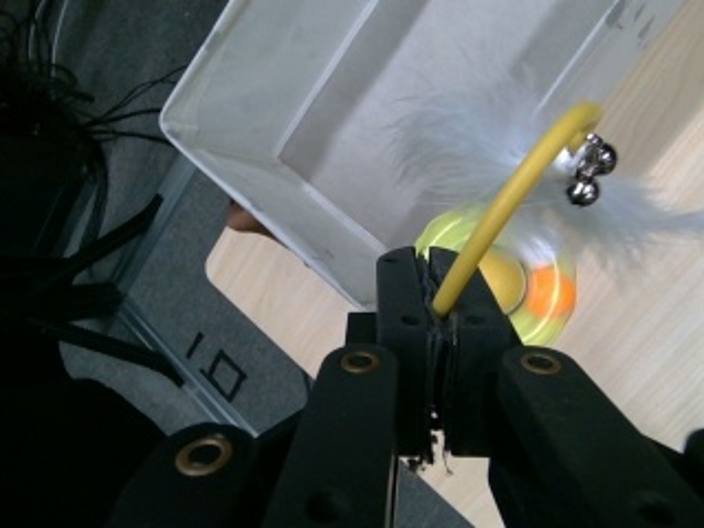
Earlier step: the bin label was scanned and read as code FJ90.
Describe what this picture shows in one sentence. A black robot gripper holds a yellow rod-like item with white feathers and small silver bells near its end, above a light wooden table with a pale bin and a round yellow-green object with an orange part.
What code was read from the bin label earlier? The bin label was read as FJ90.
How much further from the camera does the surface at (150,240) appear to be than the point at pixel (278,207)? 109 cm
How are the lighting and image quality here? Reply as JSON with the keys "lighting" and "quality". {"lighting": "bright on the table, dark at the lower left", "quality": "slightly soft and low in detail, but the main objects are clear"}
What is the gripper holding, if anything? It is holding a curved yellow rod or tube.
